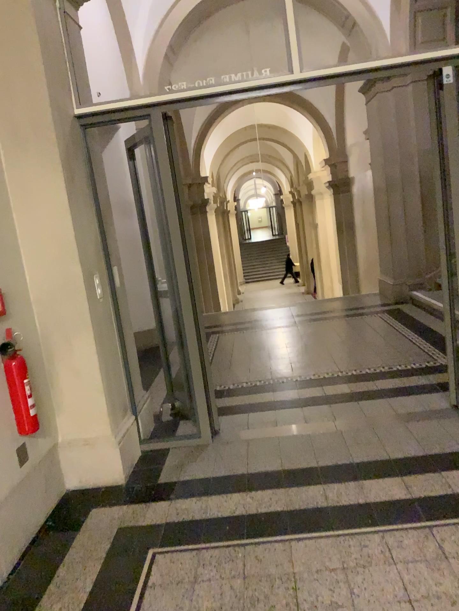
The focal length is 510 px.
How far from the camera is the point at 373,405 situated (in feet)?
12.0

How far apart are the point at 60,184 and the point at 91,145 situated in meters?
0.50

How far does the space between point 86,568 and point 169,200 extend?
2.03m

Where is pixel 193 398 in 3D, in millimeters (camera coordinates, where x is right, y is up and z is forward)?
(-235, -676, 3436)

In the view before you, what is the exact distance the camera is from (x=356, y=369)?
4512 mm

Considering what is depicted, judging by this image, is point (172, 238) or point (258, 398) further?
point (258, 398)

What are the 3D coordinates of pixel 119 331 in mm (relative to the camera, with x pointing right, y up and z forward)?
(-700, -212, 3266)

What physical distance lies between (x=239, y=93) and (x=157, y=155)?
2.02ft

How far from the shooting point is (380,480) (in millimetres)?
2641

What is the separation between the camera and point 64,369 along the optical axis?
2926mm

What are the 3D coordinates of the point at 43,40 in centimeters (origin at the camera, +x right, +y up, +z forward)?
(-97, 135, 265)

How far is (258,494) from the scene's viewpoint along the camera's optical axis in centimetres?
266

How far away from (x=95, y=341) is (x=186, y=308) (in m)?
0.76

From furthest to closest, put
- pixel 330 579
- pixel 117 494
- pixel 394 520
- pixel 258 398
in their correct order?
1. pixel 258 398
2. pixel 117 494
3. pixel 394 520
4. pixel 330 579

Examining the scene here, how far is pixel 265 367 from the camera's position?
4914 millimetres

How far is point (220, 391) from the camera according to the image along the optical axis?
14.4 feet

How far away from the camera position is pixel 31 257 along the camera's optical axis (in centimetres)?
281

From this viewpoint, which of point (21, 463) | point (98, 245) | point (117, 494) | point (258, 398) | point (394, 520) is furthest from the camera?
point (258, 398)

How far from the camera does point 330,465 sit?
285cm

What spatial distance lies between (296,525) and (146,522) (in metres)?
0.76

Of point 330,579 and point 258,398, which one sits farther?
point 258,398

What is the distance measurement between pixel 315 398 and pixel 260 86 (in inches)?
90.5

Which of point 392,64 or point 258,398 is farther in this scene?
point 258,398
